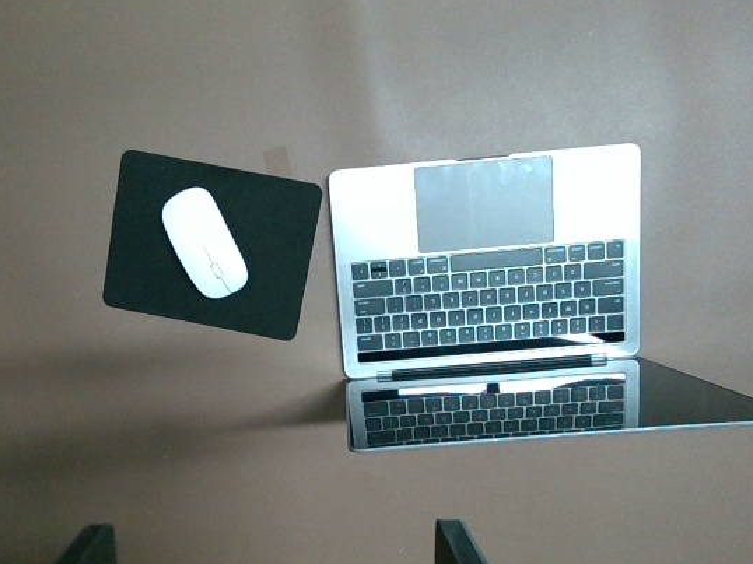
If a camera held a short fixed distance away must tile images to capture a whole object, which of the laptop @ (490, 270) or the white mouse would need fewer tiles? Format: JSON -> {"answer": "the white mouse"}
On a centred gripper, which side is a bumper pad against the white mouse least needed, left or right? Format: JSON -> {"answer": "right"}
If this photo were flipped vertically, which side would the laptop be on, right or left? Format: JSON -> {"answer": "right"}
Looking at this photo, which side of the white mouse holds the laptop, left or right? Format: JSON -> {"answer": "right"}
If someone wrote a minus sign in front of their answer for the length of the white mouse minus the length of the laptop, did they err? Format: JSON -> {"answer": "no"}
